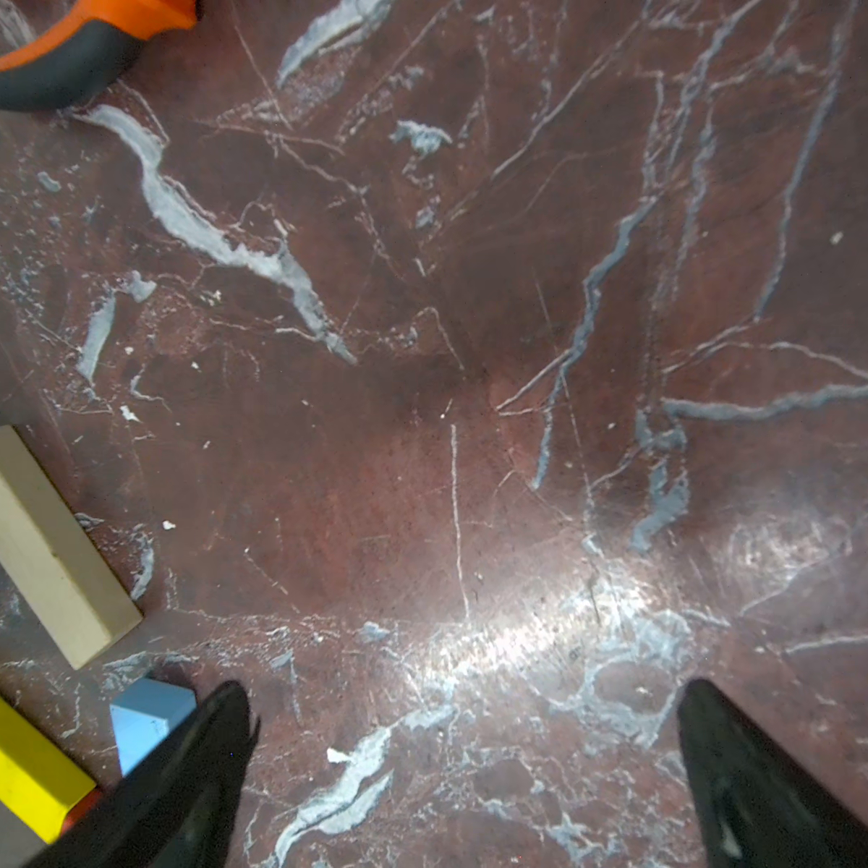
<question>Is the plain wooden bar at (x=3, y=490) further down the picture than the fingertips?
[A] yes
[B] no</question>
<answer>[B]</answer>
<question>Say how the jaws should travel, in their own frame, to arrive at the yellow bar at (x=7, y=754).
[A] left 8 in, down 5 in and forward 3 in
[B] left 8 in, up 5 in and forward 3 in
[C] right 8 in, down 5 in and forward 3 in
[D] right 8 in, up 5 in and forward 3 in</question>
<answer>[A]</answer>
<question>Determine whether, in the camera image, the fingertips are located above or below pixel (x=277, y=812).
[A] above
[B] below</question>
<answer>[A]</answer>
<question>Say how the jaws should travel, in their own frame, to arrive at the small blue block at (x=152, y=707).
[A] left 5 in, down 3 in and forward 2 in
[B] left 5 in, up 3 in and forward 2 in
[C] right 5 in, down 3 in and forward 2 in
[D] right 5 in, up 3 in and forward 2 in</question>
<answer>[A]</answer>
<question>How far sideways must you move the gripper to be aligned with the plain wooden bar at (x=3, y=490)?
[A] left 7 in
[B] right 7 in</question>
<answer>[A]</answer>
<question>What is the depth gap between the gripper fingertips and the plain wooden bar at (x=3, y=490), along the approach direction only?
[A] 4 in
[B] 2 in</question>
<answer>[A]</answer>
